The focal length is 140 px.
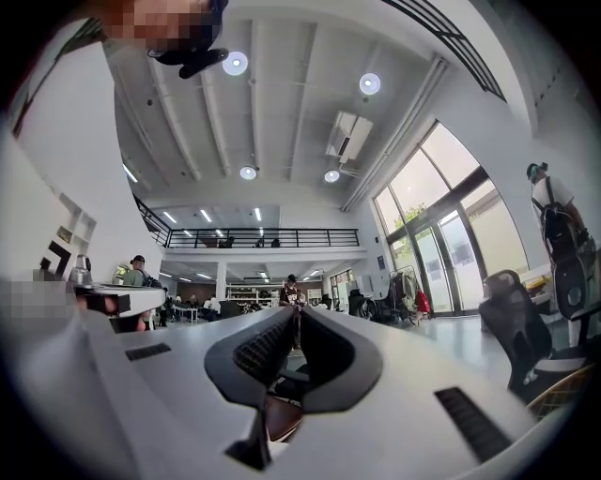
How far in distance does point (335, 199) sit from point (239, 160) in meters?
4.570

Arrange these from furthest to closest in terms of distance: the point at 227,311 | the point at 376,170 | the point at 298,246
the point at 298,246 > the point at 376,170 > the point at 227,311

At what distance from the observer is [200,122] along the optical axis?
337.5cm

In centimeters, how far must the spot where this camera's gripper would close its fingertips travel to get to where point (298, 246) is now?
537.4

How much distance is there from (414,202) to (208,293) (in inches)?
385.04

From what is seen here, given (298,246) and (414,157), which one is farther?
(298,246)

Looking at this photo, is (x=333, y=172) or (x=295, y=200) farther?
(x=295, y=200)

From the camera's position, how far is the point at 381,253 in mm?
4586

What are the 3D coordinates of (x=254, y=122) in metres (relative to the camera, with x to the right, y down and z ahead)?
(-1.449, -3.677, 3.627)

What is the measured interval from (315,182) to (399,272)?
5.013 meters

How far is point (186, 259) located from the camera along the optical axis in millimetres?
4326

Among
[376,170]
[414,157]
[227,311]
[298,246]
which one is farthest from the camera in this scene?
[298,246]

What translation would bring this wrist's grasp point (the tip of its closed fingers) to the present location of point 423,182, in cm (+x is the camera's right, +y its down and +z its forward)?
(352.4, -162.9, 297.2)

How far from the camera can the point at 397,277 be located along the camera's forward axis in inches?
144.10

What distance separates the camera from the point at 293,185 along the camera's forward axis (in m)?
6.358

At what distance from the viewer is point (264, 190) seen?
607.1 cm

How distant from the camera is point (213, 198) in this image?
5571 mm

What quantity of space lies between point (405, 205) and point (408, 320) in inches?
136.98

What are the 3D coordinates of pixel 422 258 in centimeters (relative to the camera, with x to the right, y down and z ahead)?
(353.7, 59.2, 331.1)

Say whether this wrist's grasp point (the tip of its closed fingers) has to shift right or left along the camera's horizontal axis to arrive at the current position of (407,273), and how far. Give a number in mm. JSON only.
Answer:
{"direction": "right", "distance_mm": 3050}

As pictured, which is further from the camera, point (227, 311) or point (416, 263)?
point (416, 263)

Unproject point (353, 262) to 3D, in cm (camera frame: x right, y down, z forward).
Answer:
(241.4, 112.9, 605.1)

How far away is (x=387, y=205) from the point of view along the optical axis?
15.205ft

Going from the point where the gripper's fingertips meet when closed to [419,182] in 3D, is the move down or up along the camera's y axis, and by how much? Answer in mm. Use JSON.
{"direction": "up", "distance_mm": 1676}

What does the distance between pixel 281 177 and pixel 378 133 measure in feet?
14.097

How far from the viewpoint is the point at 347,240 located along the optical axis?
587.1 cm

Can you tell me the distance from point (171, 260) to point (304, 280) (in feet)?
21.050
